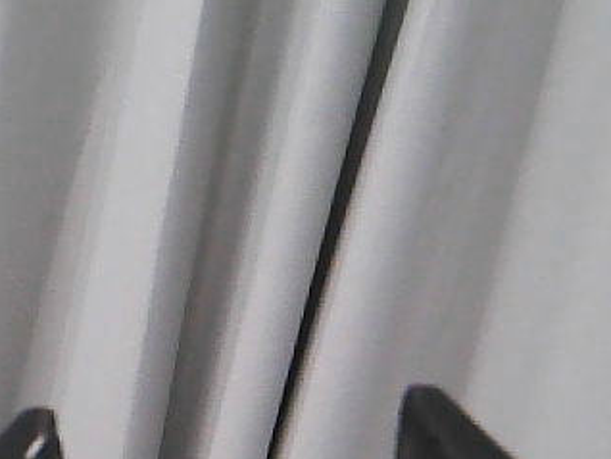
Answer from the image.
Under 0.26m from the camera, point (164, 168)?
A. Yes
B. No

B

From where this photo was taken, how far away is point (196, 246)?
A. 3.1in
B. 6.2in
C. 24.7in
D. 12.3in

C

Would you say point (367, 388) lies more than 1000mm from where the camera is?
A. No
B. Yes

A

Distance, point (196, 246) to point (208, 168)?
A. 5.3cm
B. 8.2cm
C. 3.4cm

A

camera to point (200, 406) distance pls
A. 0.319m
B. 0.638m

B

